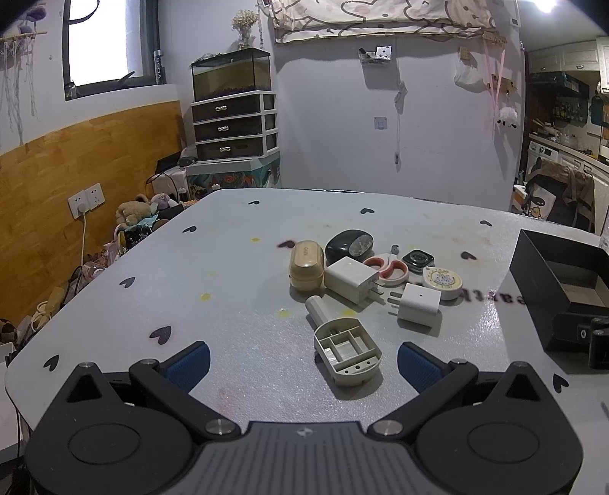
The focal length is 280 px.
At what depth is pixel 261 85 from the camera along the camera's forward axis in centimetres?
96.0

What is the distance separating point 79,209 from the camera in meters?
0.779

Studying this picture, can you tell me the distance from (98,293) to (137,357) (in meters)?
0.187

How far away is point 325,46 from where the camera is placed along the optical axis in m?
0.893

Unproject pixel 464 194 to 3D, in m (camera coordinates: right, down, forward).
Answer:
(0.722, -0.377, 1.090)

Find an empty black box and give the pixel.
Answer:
(549, 266)

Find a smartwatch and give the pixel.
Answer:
[417, 261]

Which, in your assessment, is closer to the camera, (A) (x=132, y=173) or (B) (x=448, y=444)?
(B) (x=448, y=444)

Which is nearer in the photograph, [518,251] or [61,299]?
[518,251]

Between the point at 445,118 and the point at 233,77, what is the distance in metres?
0.881

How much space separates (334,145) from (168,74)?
3.203 ft

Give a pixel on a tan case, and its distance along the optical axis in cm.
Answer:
[306,264], 32.1 cm

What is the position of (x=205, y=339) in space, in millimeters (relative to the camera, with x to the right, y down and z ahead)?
(-103, 64, 283)

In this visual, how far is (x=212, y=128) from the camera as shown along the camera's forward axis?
1020mm

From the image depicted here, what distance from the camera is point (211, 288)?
358 mm

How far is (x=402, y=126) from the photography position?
102.2cm

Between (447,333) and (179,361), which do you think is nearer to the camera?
(179,361)

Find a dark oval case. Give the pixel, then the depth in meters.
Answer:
(349, 242), 0.372 meters

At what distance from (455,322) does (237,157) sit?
1.046 meters

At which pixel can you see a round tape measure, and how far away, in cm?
(443, 280), 31.3 cm

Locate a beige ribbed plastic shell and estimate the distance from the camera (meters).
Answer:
[347, 351], 0.247 meters

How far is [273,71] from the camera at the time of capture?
101.0 cm

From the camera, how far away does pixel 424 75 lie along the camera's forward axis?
860mm
